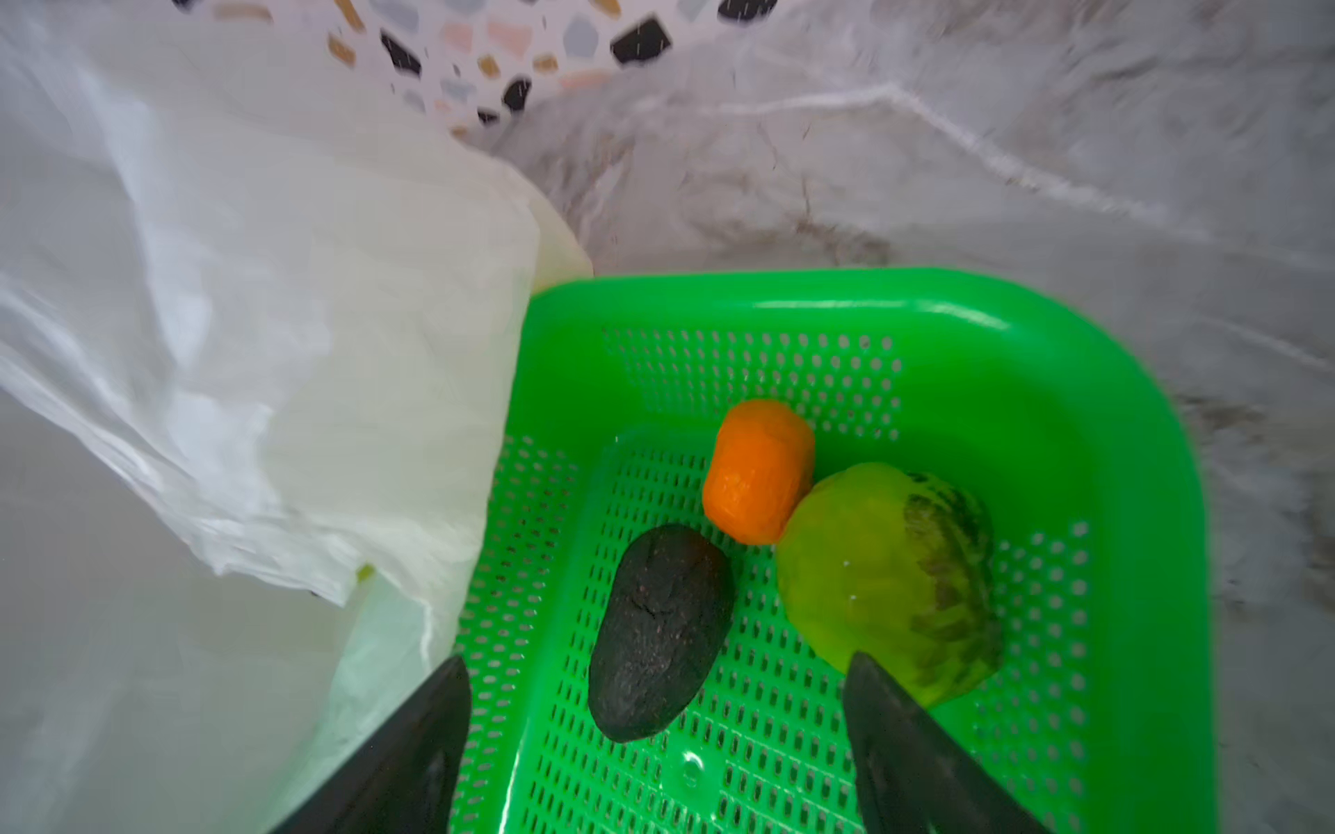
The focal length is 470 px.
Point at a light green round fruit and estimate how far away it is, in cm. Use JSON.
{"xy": [889, 569], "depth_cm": 14.4}
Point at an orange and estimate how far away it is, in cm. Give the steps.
Location: (758, 470)
Edge pixels: (742, 543), (781, 403)
Apparent size = √((781 - 742)² + (543 - 403)²) = 145 px
Real size ≈ 6.0 cm
Distance from the camera = focal length · real size / apparent size = 470 · 6.0 / 145 = 19.4 cm
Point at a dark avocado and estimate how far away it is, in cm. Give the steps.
Location: (662, 635)
Edge pixels: (602, 619), (719, 654)
Apparent size = √((719 - 602)² + (654 - 619)²) = 122 px
Real size ≈ 5.3 cm
Distance from the camera = focal length · real size / apparent size = 470 · 5.3 / 122 = 20.4 cm
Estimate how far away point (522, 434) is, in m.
0.255
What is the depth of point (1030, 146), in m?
0.246
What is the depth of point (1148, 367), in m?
0.195
